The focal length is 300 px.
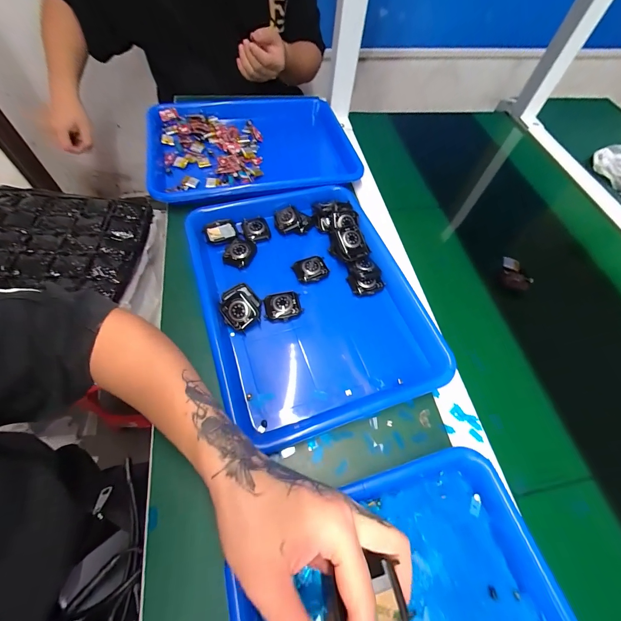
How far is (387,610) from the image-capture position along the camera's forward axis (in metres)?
0.180

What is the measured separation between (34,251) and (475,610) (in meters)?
0.727

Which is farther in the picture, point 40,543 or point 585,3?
point 585,3

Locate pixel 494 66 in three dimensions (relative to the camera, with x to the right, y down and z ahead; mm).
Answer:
(669, -885, 1107)

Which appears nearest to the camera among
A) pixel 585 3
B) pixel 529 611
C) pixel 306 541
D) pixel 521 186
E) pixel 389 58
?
pixel 306 541

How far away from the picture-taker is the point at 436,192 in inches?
36.17

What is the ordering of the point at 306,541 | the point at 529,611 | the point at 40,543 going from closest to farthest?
1. the point at 306,541
2. the point at 529,611
3. the point at 40,543

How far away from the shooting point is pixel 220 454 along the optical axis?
0.679 ft

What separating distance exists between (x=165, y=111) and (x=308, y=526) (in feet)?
2.161

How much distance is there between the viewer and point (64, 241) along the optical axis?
0.520 meters

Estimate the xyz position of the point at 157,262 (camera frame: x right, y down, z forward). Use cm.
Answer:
(-30.9, -9.6, 60.6)

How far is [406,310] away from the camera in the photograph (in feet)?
1.230

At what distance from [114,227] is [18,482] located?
0.426 m

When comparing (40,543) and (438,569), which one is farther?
(40,543)

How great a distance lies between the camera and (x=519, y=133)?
27.02 inches

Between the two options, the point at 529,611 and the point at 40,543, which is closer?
the point at 529,611

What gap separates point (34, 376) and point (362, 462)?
31.1cm

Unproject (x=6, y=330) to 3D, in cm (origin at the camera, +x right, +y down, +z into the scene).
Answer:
(-25.3, 1.7, 25.1)

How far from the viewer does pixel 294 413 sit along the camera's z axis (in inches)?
12.53

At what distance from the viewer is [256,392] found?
328mm

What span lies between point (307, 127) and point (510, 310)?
0.856 m

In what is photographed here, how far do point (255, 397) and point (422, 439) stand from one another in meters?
0.182

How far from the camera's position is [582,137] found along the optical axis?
0.671 m
